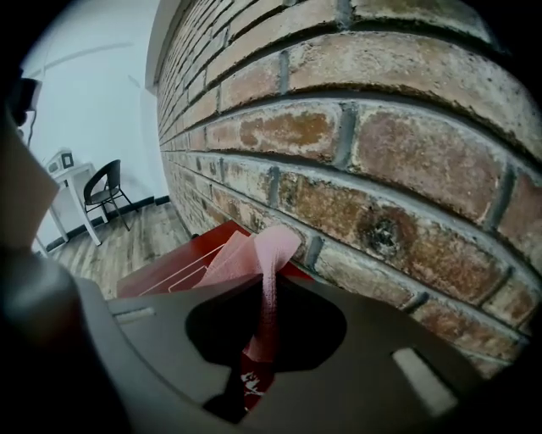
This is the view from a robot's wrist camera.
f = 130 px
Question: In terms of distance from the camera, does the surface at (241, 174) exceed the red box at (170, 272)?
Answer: yes

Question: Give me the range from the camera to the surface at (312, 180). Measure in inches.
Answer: 4.1 in

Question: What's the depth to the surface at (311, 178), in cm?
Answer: 10.5 cm

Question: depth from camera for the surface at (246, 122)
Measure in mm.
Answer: 131 mm

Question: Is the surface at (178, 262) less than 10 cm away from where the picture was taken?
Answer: no

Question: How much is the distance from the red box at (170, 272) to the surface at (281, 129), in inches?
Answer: 7.5 in

